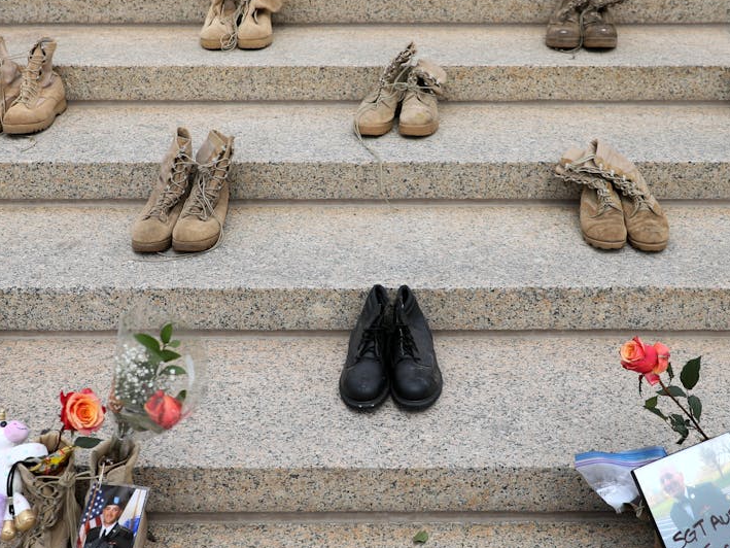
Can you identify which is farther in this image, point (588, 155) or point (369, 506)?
point (588, 155)

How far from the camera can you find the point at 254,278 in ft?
9.23

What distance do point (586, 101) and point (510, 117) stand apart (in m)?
0.42

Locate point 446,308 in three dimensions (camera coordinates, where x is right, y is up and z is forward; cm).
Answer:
(28, -12, 279)

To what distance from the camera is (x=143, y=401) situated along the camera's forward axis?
1964 millimetres

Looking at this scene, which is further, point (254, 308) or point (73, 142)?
point (73, 142)

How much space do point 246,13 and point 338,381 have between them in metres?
2.01

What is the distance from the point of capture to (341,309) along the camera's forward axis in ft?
9.17

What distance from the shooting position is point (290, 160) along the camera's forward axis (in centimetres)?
321

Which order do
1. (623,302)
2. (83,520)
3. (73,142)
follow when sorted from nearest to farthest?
1. (83,520)
2. (623,302)
3. (73,142)

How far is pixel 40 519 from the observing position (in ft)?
6.90

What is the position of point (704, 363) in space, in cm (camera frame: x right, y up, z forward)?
(114, -30, 267)

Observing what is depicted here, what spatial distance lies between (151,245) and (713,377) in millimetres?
1957

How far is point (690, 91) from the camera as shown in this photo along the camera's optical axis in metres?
3.63

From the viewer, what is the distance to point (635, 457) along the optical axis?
2149 millimetres

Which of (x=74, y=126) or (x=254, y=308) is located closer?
(x=254, y=308)

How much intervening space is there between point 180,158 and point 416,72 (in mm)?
1040

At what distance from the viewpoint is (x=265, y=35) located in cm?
384

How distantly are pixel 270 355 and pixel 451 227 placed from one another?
866mm

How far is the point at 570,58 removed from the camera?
3.70 m

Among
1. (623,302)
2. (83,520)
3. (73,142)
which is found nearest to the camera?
(83,520)

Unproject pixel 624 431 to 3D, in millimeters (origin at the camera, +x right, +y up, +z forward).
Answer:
(777, -469, 2391)

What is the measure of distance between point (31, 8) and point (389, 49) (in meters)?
1.79
